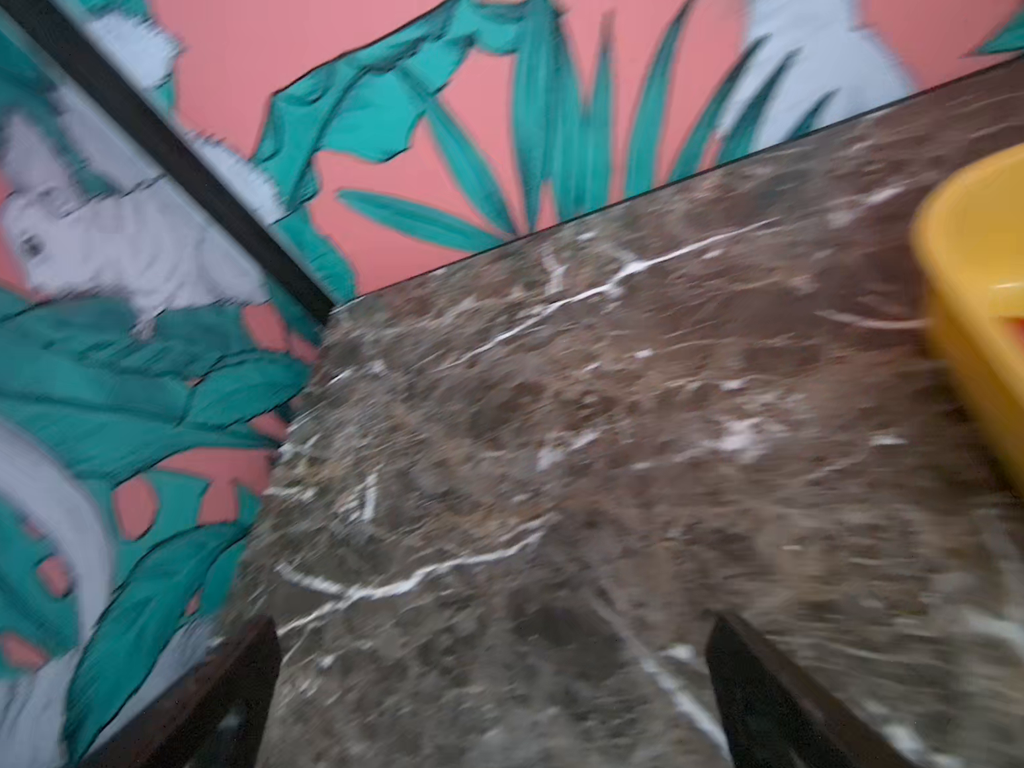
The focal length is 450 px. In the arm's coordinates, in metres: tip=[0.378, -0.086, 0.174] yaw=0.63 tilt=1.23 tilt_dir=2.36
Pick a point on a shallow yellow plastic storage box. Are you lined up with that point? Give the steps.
Shallow yellow plastic storage box: pixel (1011, 249)
Spot straight below the gripper: (635, 724)
Error right in the image ~ 0.226 m
Error up in the image ~ 0.166 m
Image right, in the arm's axes = (cos(yaw), sin(yaw)) = (cos(0.63), sin(0.63)) = (0.808, 0.589)
Image up, in the arm's axes = (-sin(yaw), cos(yaw)) = (-0.589, 0.808)
Move = error right * image right + error up * image up = 0.226 * (0.808, 0.589) + 0.166 * (-0.589, 0.808) = (0.085, 0.267) m
Target = tip + move = (0.378, -0.086) + (0.085, 0.267) = (0.463, 0.181) m
Length of the move = sqrt(0.085**2 + 0.267**2) = 0.280 m
Lined up (within 0.02 m)? 0.280 >= 0.02, so no
